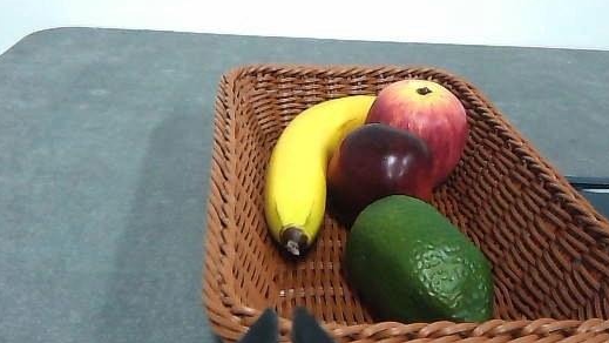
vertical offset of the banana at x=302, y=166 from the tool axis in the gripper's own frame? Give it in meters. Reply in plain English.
The up/down offset of the banana at x=302, y=166 from the tool axis, in gripper coordinates, is 0.025 meters down.

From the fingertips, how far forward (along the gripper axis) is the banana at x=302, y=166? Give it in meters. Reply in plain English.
The fingertips would come level with the banana at x=302, y=166 after a forward move of 0.202 meters.

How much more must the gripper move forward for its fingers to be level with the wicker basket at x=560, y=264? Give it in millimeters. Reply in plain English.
Ignoring sideways offset, the wicker basket at x=560, y=264 is ahead of the fingertips along the tool axis by 135 millimeters.

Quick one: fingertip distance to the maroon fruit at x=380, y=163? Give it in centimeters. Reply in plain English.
The Euclidean distance from the gripper fingertips to the maroon fruit at x=380, y=163 is 19.5 centimeters.

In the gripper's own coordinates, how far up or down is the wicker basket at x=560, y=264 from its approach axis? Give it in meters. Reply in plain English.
The TCP, moving up or down in the tool frame to center on the wicker basket at x=560, y=264, needs to go 0.056 meters down.

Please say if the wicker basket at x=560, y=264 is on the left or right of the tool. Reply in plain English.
Compared with the jaws, the wicker basket at x=560, y=264 is off to the right.

